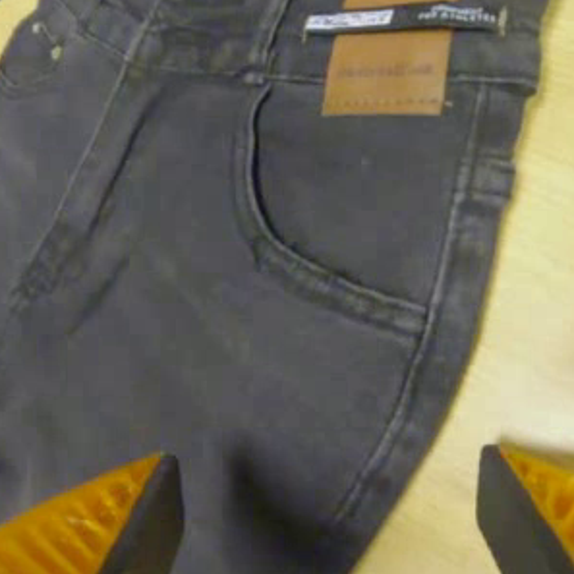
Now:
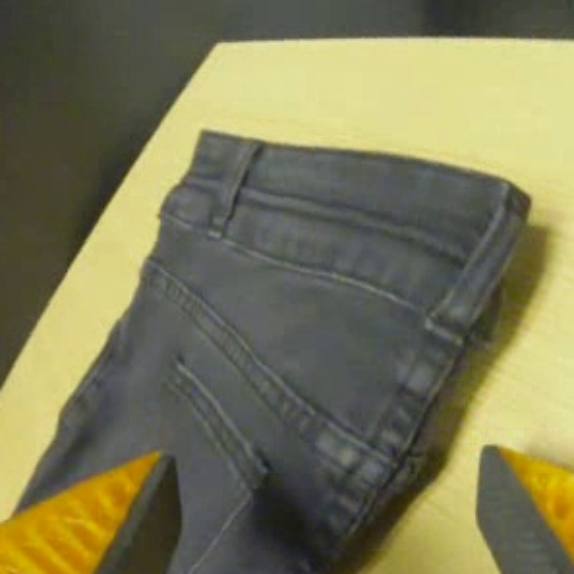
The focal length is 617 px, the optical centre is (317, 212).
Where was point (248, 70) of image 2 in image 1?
out of view
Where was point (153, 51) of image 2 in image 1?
out of view
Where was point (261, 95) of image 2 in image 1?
out of view
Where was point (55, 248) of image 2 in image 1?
out of view
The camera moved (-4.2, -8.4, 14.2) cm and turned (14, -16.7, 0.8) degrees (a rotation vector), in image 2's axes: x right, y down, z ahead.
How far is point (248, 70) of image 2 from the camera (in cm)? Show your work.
Match in image 1: out of view, so can't triangulate
Estimated depth ≈ 43.0 cm
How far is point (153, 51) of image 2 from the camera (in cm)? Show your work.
Match in image 1: out of view, so can't triangulate
Estimated depth ≈ 48.2 cm
